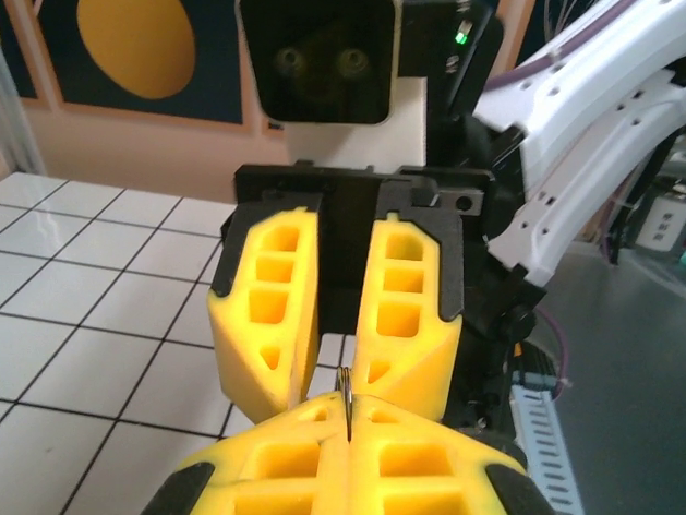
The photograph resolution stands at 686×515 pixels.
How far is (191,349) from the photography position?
18.58 inches

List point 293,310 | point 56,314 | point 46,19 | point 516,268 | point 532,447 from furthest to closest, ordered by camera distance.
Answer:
point 46,19 → point 56,314 → point 532,447 → point 516,268 → point 293,310

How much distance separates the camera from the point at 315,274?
0.128 m

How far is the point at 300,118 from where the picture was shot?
0.456ft

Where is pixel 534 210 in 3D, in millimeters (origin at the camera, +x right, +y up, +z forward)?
(167, 41, 375)

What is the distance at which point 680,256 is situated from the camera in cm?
68.1

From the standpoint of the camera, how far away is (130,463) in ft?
1.215

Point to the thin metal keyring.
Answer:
(346, 387)

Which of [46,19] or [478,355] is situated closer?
[478,355]

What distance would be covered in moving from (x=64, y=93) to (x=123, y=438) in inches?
23.45

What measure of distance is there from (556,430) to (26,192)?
0.815m

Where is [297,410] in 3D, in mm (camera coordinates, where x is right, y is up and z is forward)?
(-9, -29, 82)

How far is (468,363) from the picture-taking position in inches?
17.66

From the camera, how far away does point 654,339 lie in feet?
1.814

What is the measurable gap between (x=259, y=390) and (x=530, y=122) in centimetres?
24.6

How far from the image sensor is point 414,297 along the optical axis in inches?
4.40

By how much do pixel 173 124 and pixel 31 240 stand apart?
27.7cm

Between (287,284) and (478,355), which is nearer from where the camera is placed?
(287,284)
